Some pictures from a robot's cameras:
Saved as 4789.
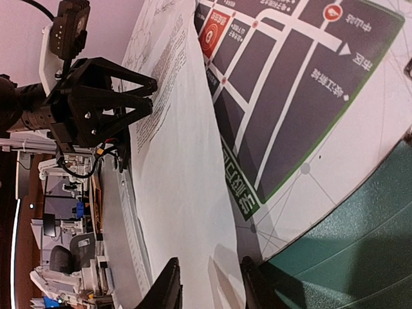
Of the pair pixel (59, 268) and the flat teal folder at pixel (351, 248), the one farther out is pixel (59, 268).
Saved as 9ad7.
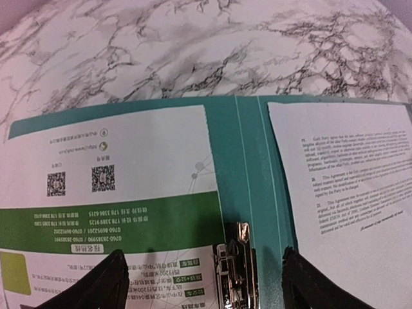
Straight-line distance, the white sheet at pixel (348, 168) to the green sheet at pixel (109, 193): 20.3 centimeters.
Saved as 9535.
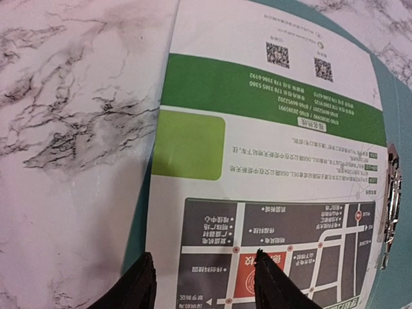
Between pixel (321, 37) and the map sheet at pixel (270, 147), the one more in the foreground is the map sheet at pixel (270, 147).
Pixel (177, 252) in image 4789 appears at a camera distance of 16.5 centimeters.
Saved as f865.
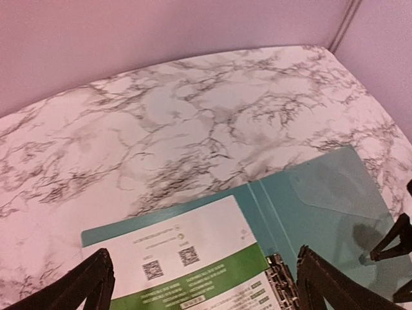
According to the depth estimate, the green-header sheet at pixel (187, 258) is 23.7 centimeters from the camera.
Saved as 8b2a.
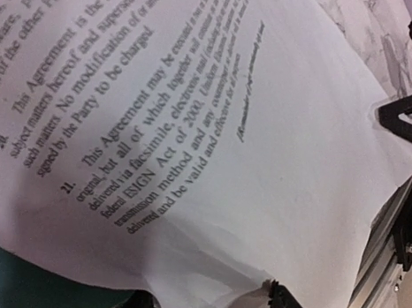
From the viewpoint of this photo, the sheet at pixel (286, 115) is 15.2 centimeters away.
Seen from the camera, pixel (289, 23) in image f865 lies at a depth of 48.9 centimeters.
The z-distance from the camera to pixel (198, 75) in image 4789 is 14.8 centimeters.
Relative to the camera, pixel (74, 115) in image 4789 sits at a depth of 17.6 centimeters.
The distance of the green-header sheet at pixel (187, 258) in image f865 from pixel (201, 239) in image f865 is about 2.9 centimeters.
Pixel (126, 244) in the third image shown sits 11.6 centimeters from the camera.
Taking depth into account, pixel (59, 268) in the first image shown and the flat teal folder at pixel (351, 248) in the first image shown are 155.7 centimeters apart.
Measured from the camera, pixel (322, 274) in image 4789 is 6.6 centimeters away.
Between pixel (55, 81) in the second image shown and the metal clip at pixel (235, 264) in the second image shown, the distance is 24.1 centimeters.
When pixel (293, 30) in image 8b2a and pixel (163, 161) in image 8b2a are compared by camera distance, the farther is pixel (293, 30) in image 8b2a.
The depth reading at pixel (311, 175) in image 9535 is 14.8 centimeters.
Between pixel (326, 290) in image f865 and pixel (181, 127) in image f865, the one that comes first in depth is pixel (326, 290) in image f865.
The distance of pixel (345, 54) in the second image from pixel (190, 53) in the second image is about 19.3 centimeters.
